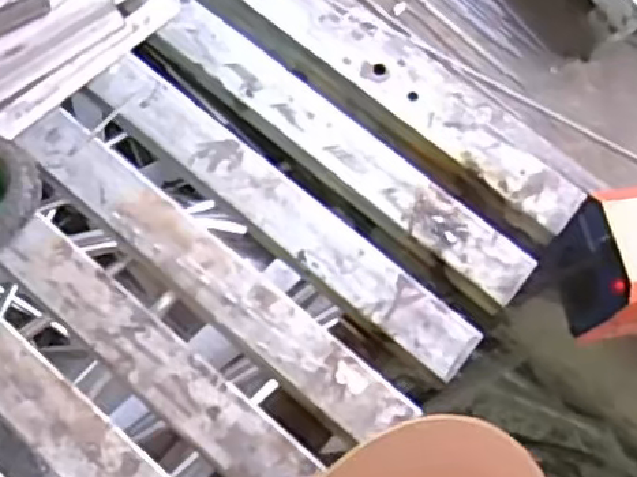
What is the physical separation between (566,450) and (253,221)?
3.436ft

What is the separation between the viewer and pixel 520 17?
1.533m

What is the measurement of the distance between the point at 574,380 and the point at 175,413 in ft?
3.334

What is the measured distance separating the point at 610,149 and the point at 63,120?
3.353ft

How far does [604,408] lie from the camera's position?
1.523 m

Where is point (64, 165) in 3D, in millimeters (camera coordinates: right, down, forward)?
(-201, -58, 687)

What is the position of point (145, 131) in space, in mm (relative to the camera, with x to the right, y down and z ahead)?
(-143, -88, 715)

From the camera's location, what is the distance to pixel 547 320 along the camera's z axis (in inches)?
57.57

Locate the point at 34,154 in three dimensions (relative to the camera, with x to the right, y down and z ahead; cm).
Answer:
(-22.5, -6.6, 68.4)

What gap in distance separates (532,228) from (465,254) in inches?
3.00

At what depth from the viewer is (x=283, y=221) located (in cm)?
70.2

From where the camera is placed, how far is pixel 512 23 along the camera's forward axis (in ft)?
5.017

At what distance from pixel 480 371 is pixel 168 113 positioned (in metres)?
1.007

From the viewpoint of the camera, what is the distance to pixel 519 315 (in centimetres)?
150.6

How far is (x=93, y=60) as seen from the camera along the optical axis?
718 millimetres

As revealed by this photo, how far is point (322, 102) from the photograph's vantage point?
742 mm

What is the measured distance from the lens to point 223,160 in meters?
0.711
